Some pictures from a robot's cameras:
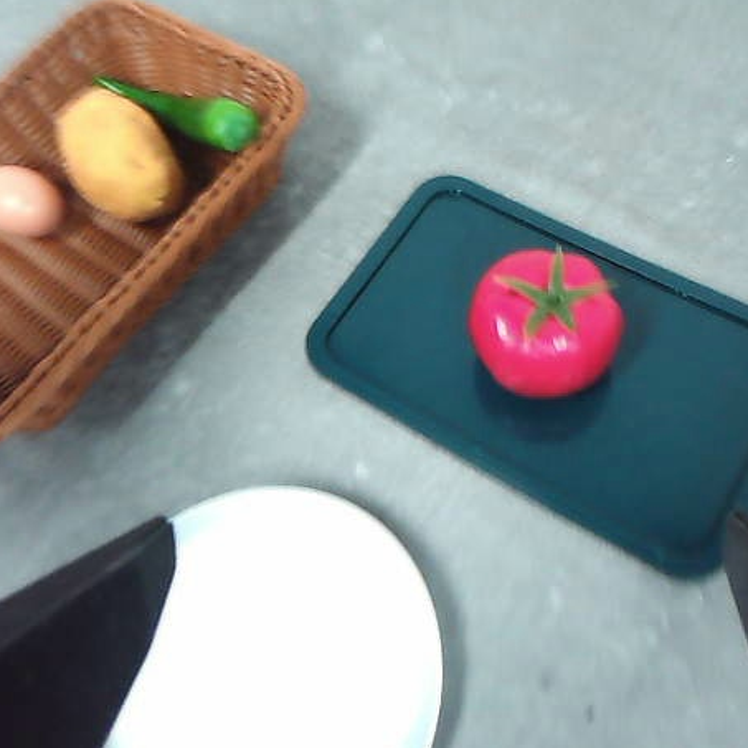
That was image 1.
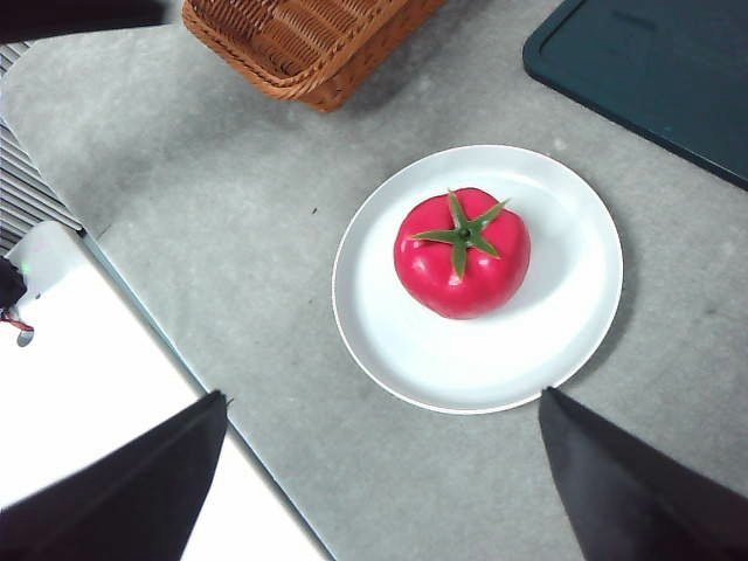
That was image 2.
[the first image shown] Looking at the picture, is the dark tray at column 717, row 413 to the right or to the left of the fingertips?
right

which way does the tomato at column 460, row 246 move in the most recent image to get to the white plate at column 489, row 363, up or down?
down

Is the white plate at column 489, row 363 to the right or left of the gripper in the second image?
right

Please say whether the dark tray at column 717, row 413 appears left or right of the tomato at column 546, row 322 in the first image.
right

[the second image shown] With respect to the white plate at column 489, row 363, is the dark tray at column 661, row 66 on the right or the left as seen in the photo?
right

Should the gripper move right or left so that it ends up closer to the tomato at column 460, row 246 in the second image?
right

